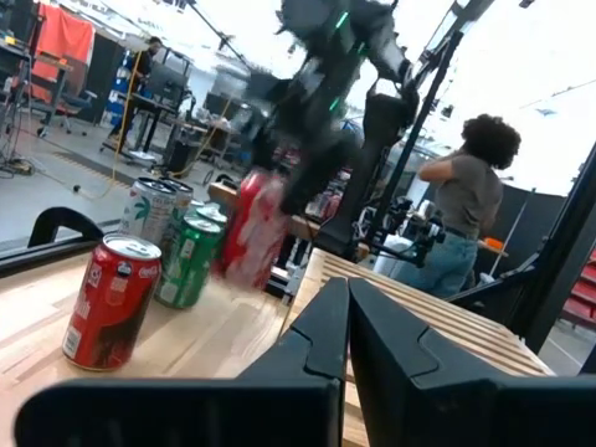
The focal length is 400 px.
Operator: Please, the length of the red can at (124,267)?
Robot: Approx. 135 mm
